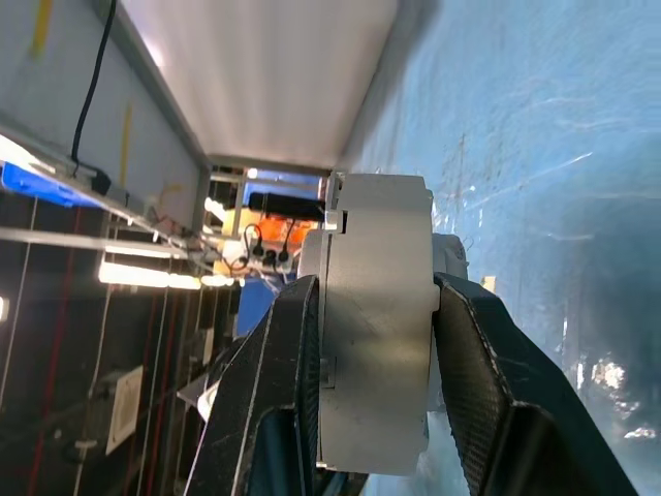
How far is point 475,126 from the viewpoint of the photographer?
0.878ft

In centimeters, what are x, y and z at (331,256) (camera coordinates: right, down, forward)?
(0.1, 0.1, 9.4)

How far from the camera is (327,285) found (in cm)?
9.1

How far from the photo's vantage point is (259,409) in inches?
2.38

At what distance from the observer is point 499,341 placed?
68 millimetres

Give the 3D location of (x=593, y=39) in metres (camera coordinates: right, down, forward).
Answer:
(0.106, -0.084, 0.160)

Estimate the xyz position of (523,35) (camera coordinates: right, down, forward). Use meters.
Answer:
(0.107, -0.117, 0.220)

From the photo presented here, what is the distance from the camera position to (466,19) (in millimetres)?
312

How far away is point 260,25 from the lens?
2.229ft

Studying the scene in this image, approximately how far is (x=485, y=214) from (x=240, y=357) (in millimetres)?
201

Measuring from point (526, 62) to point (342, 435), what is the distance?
20.9 centimetres

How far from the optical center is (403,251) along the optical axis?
0.302ft

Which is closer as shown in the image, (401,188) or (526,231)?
(401,188)

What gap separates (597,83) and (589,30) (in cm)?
2.7

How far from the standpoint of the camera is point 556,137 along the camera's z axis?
0.579ft

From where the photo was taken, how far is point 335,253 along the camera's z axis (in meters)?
0.094

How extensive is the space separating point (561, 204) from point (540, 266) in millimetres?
27

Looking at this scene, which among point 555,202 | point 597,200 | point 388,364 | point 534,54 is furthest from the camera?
point 534,54

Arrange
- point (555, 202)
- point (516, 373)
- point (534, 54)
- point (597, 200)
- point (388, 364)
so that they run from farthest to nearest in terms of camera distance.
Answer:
1. point (534, 54)
2. point (555, 202)
3. point (597, 200)
4. point (388, 364)
5. point (516, 373)

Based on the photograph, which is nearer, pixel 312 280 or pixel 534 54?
pixel 312 280

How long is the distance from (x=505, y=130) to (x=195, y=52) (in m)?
0.709

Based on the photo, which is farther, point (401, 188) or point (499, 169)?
point (499, 169)

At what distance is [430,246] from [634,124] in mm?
99
